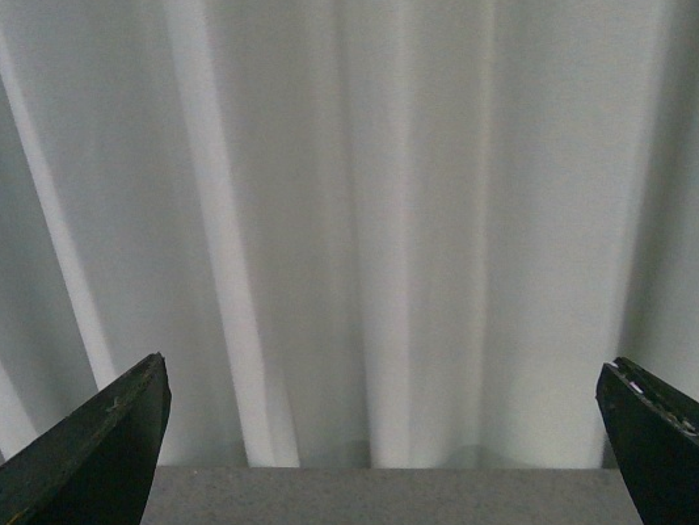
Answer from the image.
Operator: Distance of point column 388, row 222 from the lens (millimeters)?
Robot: 440 millimeters
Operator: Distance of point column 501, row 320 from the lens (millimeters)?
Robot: 512 millimeters
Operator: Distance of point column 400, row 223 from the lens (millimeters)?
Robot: 434 millimeters
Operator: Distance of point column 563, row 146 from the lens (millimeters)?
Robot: 414 millimeters
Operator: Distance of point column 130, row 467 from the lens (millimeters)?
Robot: 84 millimeters
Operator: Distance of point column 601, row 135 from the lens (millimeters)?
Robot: 397 millimeters
